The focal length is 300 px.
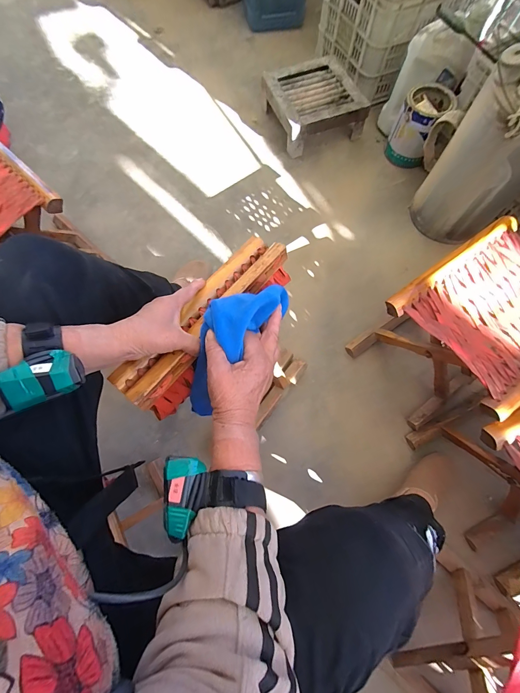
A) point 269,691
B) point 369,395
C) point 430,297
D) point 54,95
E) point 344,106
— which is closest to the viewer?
point 269,691

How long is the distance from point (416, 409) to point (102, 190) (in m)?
1.13

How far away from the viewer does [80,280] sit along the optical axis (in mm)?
408

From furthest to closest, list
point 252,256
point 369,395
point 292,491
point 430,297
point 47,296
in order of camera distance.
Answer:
1. point 369,395
2. point 292,491
3. point 430,297
4. point 252,256
5. point 47,296

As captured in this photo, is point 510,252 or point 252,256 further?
point 510,252

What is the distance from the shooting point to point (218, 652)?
208mm

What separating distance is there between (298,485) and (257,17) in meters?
1.67

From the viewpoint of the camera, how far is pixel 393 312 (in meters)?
0.54

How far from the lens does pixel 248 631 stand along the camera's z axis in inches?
8.60

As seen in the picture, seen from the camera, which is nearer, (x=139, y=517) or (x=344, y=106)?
(x=139, y=517)

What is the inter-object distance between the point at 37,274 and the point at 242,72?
1253mm

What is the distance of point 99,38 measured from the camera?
1.18 m

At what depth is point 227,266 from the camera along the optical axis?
0.47 metres

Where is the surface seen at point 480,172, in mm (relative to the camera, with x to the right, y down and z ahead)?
(507, -399, 697)

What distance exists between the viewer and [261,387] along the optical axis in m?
0.36

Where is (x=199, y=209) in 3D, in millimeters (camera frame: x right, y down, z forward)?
(-189, -426, 948)

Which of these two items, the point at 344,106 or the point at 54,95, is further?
the point at 54,95

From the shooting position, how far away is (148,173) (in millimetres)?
988

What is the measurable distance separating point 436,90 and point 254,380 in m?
1.09

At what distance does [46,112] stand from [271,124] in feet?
2.67

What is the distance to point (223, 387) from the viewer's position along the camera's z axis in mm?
335

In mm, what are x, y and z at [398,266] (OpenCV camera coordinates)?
(401, -231, 878)

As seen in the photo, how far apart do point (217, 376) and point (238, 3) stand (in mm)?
1750
